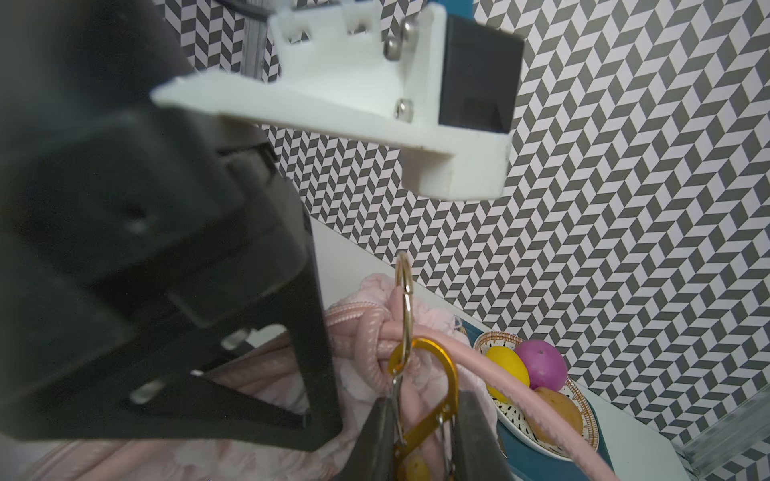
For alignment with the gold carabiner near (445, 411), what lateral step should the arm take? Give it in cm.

1.0 cm right

